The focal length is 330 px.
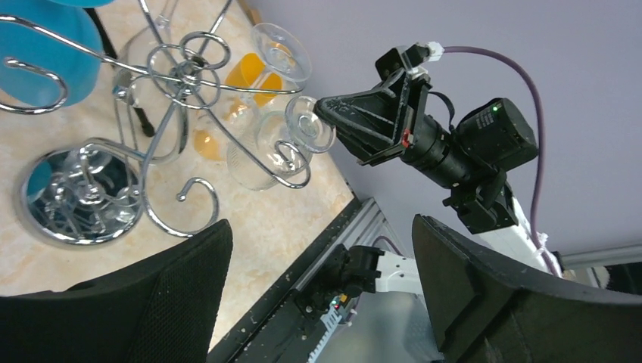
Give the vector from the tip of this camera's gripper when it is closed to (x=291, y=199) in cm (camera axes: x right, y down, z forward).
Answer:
(-7.7, 2.0, 57.9)

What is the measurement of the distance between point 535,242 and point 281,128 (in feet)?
1.255

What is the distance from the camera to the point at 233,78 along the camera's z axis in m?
0.542

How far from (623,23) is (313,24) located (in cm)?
60.9

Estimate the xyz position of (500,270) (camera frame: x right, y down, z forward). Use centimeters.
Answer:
(4.5, 2.3, 8.4)

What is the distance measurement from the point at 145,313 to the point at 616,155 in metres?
0.803

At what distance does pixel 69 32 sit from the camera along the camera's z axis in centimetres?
25.1

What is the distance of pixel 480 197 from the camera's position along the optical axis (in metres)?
0.381

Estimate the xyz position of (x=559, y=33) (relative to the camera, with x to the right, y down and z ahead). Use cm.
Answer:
(41.9, -26.6, 58.0)

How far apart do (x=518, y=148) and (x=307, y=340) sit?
0.507 m

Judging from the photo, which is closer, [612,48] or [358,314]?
[612,48]

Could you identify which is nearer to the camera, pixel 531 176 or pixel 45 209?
pixel 45 209

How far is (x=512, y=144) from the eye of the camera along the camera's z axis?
335mm

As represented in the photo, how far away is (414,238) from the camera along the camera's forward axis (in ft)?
0.484

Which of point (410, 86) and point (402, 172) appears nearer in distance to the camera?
point (410, 86)

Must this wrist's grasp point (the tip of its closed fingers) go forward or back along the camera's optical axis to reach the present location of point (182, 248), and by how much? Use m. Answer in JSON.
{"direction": "back", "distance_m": 0.045}

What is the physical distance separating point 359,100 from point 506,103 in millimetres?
154

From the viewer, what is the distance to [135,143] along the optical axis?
1.716 feet

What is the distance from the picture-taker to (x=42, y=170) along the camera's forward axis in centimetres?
41.5

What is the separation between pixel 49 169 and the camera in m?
0.419

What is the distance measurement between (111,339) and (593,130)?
78.9 centimetres

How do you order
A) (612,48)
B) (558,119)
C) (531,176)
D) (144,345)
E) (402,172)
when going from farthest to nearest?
1. (402,172)
2. (531,176)
3. (558,119)
4. (612,48)
5. (144,345)

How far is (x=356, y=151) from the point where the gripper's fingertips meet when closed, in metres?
0.201

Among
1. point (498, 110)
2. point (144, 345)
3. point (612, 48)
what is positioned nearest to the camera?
point (144, 345)

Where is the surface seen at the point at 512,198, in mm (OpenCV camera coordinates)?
(241, 22, 420)

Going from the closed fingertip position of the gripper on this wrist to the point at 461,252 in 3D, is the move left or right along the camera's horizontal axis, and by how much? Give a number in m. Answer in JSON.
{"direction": "right", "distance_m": 0.041}

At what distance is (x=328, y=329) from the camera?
673mm
